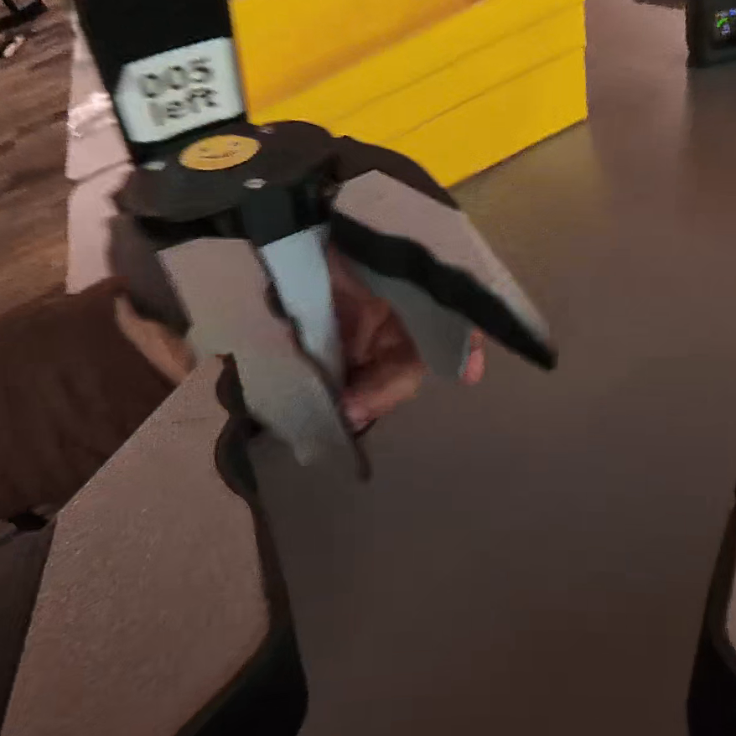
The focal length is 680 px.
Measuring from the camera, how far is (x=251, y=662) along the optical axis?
0.070 meters

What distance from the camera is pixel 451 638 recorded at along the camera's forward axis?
0.817 feet

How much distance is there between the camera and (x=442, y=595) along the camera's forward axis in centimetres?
26.3

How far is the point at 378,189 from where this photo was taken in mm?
225

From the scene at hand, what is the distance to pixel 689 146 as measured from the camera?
40.1 centimetres

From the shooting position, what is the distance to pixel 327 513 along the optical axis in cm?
31.4

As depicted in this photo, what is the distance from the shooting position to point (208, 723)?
66 mm

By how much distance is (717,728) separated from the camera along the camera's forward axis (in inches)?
2.54

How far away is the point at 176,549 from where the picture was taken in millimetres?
88
